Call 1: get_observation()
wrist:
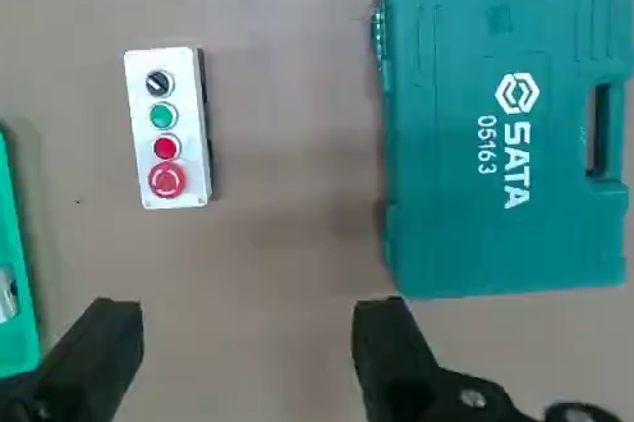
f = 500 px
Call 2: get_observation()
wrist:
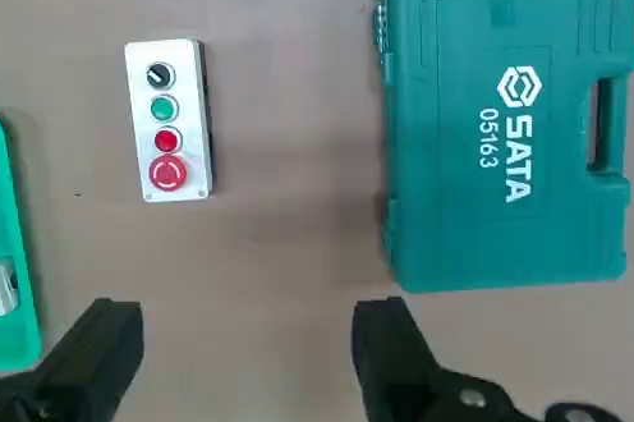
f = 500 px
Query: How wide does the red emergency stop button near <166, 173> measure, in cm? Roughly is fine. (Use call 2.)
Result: 4
